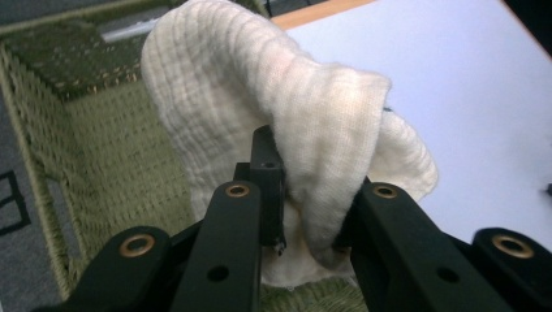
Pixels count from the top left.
> Which one is less deep in the scene, the surface at (26, 40) or the surface at (18, 216)?
The surface at (26, 40)
> Given the surface at (47, 26) and the surface at (422, 239), return the one farther from the camera.
The surface at (47, 26)
> please estimate depth for the surface at (22, 293)
Answer in inches.
Around 30.4 inches
> Which of the two, the surface at (35, 37) or the surface at (367, 185), is further from the camera?
The surface at (35, 37)
> Measure the straight-line distance from the surface at (422, 239) to the surface at (35, 37). Answer in inches.
Around 14.9 inches
